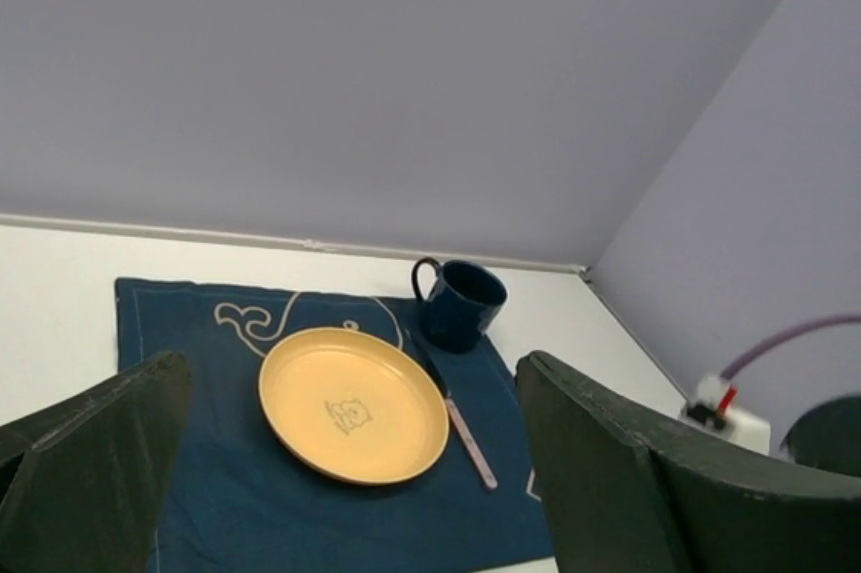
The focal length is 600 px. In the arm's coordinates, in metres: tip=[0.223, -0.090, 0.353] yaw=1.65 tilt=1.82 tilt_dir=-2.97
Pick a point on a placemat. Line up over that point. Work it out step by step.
Placemat: at (250, 530)
Going straight down, the gripper lands: below the picture
Error right in the picture ≈ 0.021 m
Error up in the picture ≈ 0.166 m
Picture right, in the arm's axes = (cos(yaw), sin(yaw)) = (cos(1.65), sin(1.65)) = (-0.079, 0.997)
Picture up, in the arm's axes = (-sin(yaw), cos(yaw)) = (-0.997, -0.079)
Move = error right × picture right + error up × picture up = 0.021 × (-0.079, 0.997) + 0.166 × (-0.997, -0.079) = (-0.167, 0.008) m
Goal = tip + move = (0.223, -0.090) + (-0.167, 0.008) = (0.056, -0.082) m
Length of the move = √((-0.167)² + 0.008²) = 0.167 m
Lined up before the move (within 0.02 m)? 0.167 ≥ 0.02, so no
